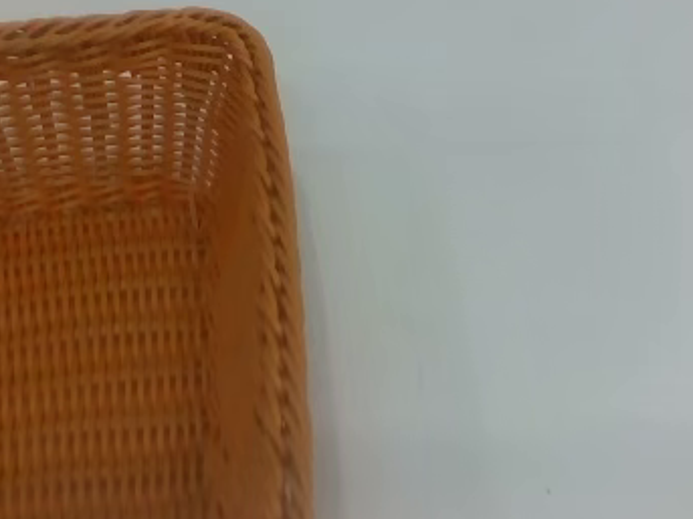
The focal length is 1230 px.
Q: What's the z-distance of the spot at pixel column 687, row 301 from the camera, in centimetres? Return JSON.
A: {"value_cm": 55.5}
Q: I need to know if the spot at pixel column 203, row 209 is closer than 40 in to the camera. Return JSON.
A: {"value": true}
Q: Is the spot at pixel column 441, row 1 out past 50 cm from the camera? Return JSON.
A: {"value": true}
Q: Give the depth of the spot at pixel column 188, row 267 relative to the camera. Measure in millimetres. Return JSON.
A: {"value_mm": 569}
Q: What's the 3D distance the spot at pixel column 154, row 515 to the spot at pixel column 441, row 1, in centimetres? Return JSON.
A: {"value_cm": 34.5}
